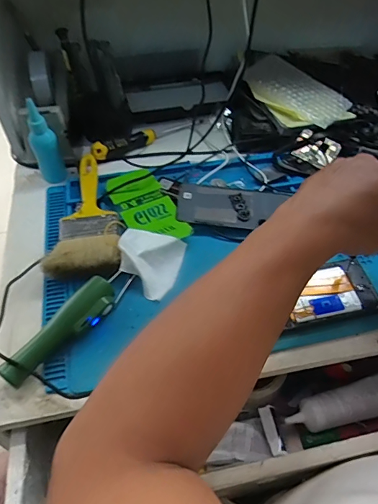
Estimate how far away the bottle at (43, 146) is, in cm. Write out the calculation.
Edges: (28, 97), (56, 183)
True size parallel to the image plane ~ 12.4 cm
Size in pixels = sqrt((56 - 28)**2 + (183 - 97)**2) = 90 px
Focal length ~ 400 px
Distance from the camera = focal length * true size / size in pixels = 400 * 12.4 / 90 = 55.1 cm
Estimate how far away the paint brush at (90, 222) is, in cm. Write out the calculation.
Edges: (93, 155), (46, 275)
True size parallel to the image plane ~ 17.2 cm
Size in pixels = sqrt((93 - 46)**2 + (275 - 155)**2) = 129 px
Distance from the camera = focal length * true size / size in pixels = 400 * 17.2 / 129 = 53.3 cm
